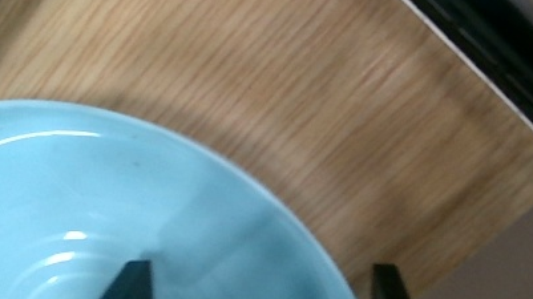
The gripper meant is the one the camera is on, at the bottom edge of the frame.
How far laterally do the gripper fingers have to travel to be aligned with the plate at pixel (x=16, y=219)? 7.6 cm to the left
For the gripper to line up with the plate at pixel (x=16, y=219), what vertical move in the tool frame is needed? 2.4 cm up
